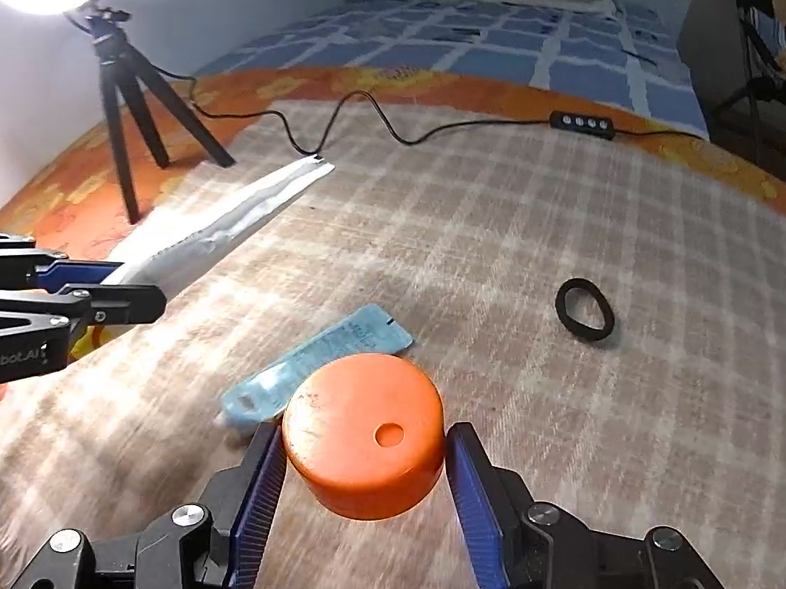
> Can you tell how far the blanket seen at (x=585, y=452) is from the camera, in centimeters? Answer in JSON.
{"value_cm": 17.7}
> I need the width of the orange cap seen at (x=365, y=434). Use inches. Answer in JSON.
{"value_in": 1.7}
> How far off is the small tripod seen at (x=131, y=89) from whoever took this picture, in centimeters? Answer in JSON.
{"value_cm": 31.9}
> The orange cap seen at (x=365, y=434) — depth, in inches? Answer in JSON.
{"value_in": 4.3}
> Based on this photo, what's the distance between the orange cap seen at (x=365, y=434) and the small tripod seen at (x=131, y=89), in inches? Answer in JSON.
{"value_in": 15.5}
